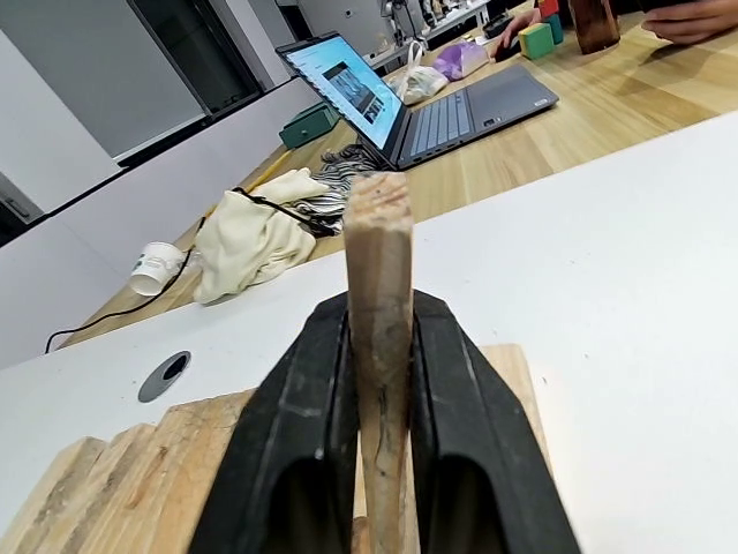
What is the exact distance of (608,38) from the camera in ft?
1.772

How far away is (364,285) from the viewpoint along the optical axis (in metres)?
0.066

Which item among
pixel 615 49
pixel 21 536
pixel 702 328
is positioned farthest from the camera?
pixel 615 49

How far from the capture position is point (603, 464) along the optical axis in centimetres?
13.9

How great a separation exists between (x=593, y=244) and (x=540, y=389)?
12.0 cm

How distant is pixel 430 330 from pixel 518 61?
87.7 centimetres

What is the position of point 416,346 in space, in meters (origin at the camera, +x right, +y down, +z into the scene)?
(0.008, 0.012, 0.071)

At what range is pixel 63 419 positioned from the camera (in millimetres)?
397

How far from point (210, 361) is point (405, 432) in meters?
0.322

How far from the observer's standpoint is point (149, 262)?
63.3cm

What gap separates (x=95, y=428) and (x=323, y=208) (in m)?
0.359

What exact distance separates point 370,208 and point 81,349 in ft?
2.276

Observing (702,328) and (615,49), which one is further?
(615,49)

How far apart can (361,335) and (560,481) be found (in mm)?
124

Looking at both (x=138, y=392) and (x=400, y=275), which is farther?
(x=138, y=392)

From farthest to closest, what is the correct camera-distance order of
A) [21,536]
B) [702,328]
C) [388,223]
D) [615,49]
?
[615,49]
[21,536]
[702,328]
[388,223]

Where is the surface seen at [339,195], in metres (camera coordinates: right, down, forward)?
(-0.053, -0.141, 0.523)

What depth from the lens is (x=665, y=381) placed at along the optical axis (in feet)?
0.501

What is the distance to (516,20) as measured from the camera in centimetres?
78.9

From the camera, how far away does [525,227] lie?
28.5 cm

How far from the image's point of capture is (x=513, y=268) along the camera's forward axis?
252 millimetres

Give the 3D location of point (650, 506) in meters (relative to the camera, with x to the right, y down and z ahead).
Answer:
(0.097, 0.076, 0.122)

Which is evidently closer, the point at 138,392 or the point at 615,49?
the point at 138,392
